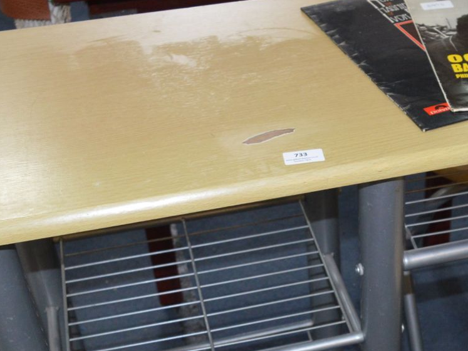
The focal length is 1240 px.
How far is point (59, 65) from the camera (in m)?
1.299
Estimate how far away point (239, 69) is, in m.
1.294
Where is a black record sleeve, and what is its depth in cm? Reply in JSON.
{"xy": [389, 52], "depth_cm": 131.2}
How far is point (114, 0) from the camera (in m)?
1.760
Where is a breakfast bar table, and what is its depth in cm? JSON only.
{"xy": [214, 155], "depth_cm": 117.2}
